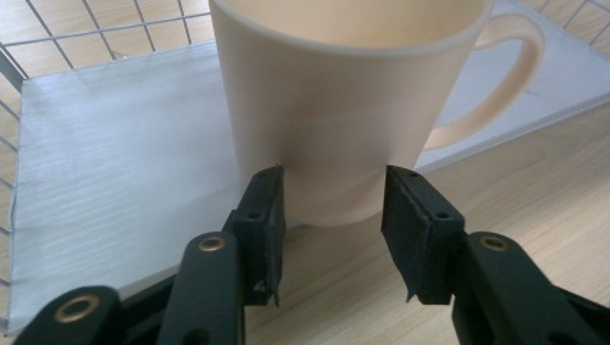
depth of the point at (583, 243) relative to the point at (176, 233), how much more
Estimated 0.025 meters.
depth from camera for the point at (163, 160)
Somewhere near 0.161 meters.
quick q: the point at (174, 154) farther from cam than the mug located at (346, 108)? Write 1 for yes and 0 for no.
1
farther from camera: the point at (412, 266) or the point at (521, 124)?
Looks like the point at (521, 124).
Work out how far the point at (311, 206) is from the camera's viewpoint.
0.128 meters.
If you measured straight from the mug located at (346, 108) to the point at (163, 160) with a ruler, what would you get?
Just about 0.108 meters.
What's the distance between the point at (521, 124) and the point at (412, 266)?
0.165 meters
